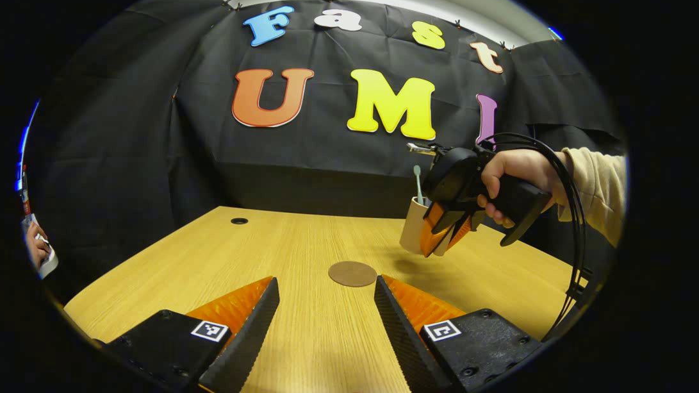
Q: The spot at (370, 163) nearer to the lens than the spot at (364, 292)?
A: No
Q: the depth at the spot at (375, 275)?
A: 330 millimetres
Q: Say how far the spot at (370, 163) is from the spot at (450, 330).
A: 645 millimetres
